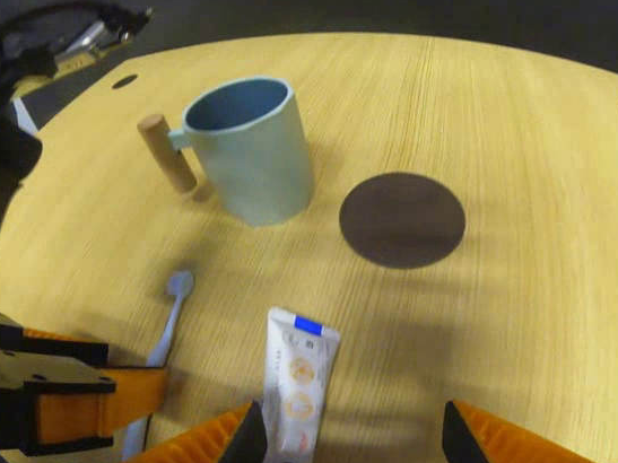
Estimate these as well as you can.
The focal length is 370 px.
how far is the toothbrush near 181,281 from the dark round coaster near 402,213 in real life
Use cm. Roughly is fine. It comes to 18 cm.
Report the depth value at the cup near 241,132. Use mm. Depth: 195 mm.
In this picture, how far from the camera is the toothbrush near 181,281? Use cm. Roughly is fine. That's 26 cm.
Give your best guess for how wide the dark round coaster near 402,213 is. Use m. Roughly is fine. It measures about 0.09 m.
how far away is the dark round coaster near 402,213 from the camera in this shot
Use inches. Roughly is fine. About 11 in.
